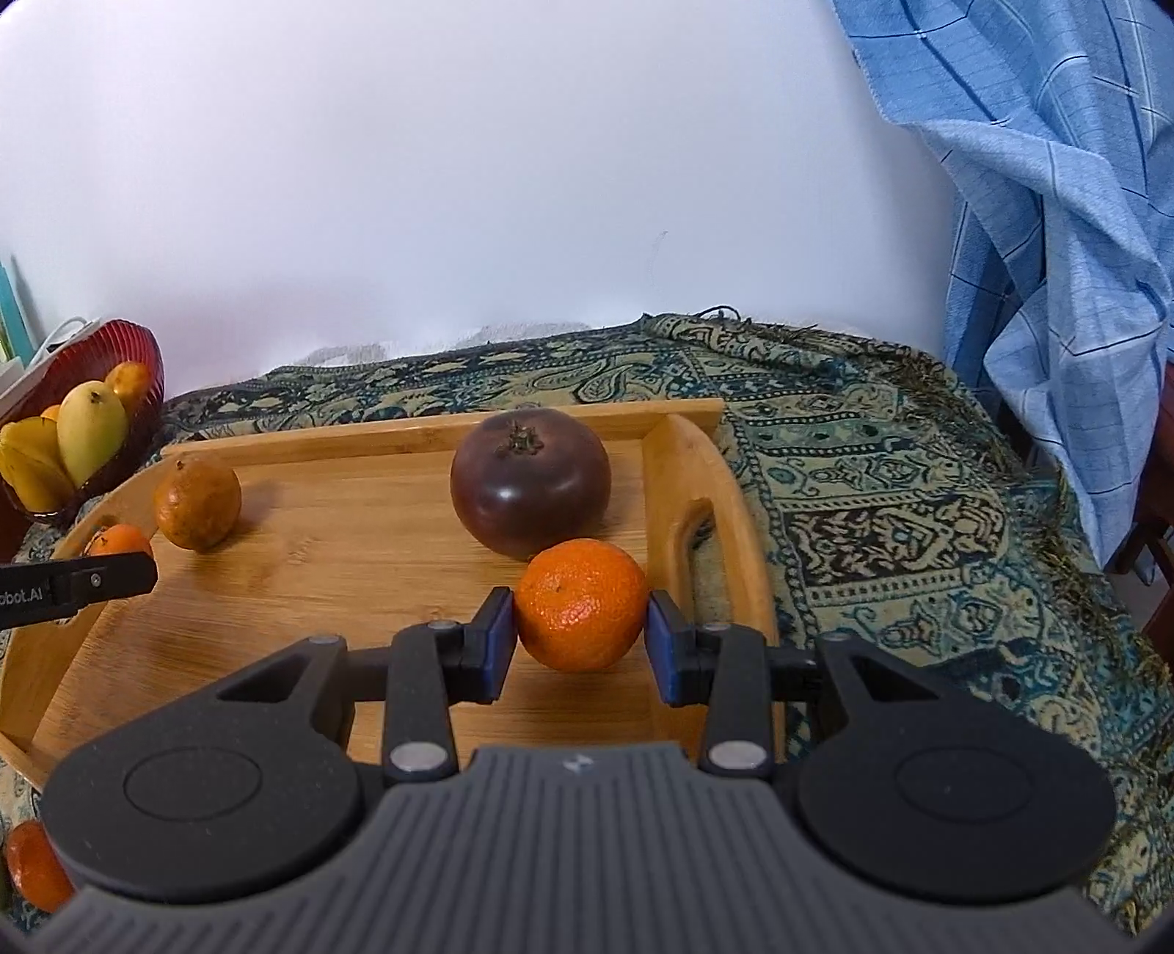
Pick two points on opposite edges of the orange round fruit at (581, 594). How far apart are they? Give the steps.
True span ≈ 3.4 cm
Edge pixels: (581, 539), (581, 671)
Span in the image = 671 − 539 = 132 px
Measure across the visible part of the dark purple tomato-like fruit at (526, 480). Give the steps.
True span ≈ 6.4 cm
Edge pixels: (455, 509), (605, 450)
Span in the image = √((605 − 455)² + (509 − 450)²) = 161 px
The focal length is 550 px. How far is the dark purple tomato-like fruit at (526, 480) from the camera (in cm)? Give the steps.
Depth = focal length × true span / span in the image = 550 × 6.4 / 161 = 21.9 cm
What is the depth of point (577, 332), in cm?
46.2
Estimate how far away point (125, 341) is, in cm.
38.6
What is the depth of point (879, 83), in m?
0.29
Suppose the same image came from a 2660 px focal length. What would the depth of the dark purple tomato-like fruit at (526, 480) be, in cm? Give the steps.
Depth = focal length × true span / span in the image = 2660 × 6.4 / 161 = 105.7 cm
